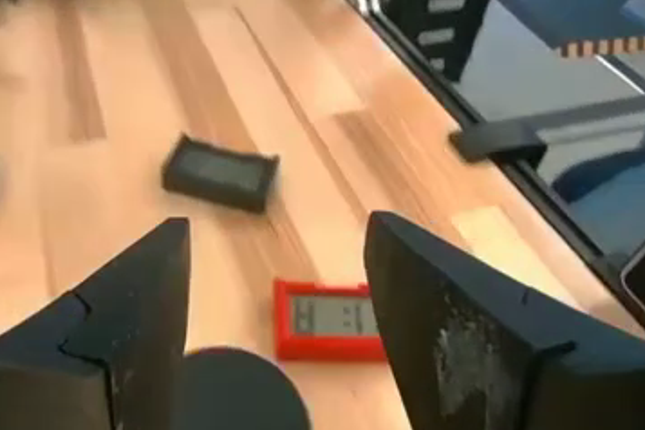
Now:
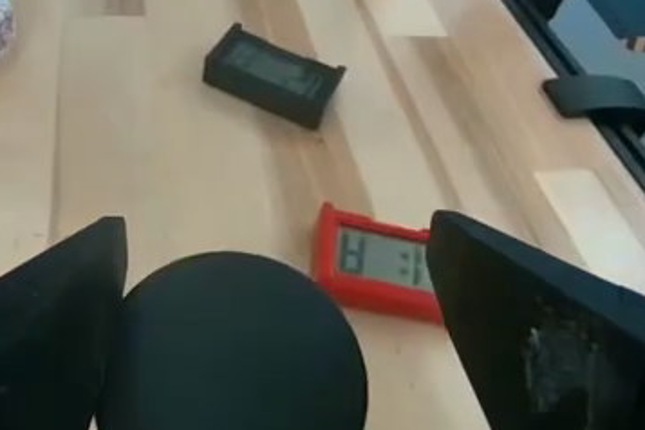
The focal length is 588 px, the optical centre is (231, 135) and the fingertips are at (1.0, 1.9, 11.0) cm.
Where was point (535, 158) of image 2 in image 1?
[450, 203]
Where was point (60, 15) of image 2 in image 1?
[33, 151]
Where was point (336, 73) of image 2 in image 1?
[273, 161]
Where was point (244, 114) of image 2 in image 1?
[201, 211]
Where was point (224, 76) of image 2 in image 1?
[180, 181]
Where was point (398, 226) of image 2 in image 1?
[340, 286]
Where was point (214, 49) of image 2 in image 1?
[167, 158]
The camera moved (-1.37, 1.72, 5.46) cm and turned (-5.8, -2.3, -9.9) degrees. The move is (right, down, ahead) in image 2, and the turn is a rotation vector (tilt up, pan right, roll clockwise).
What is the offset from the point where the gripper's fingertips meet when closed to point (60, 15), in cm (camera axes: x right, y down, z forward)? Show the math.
Same point in image 1: (33, 151)
Lens distortion: small
Without the rotation = (33, 151) rotated by (5.8, 2.3, 9.9) degrees = (63, 60)
Disparity in y = 60 - 15 = 45 px
Pixels from centre = 60 - 135 = -75 px
Depth = (focal length × move down - pixels from centre × move ahead) / disparity = (588 × 1.72 - (-75) × 5.46) / 45 = (1011.36 - (-409.5)) / 45 = 1420.86 / 45 = 31.6 cm
Right of the camera = (x - centre x) × depth / focal length = (60 - 231) × 31.6 / 588 = -9.2 cm
Down from the camera = (y - centre y) × depth / focal length = (15 - 135) × 31.6 / 588 = -6.4 cm
Offset = (right, down, depth) - fingertips = (-9.2, -6.4, 31.6) - (1.0, 1.9, 11.0) = (-10.2, -8.3, 20.6) cm
Between the fingers? no
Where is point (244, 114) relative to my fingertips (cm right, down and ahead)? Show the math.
Same point in image 1: (201, 211)
Lens distortion: small
Without the rotation = (201, 211) rotated by (5.8, 2.3, 9.9) degrees = (217, 147)
Disparity in y = 147 - 114 = 33 px
Pixels from centre = 147 - 135 = 12 px
Depth = (focal length × move down - pixels from centre × move ahead) / disparity = (588 × 1.72 - 12 × 5.46) / 33 = (1011.36 - 65.52) / 33 = 945.84 / 33 = 28.7 cm
Right of the camera = (x - centre x) × depth / focal length = (244 - 231) × 28.7 / 588 = 0.6 cm
Down from the camera = (y - centre y) × depth / focal length = (114 - 135) × 28.7 / 588 = -1.0 cm
Offset = (right, down, depth) - fingertips = (0.6, -1.0, 28.7) - (1.0, 1.9, 11.0) = (-0.4, -2.9, 17.7) cm
Between the fingers? no
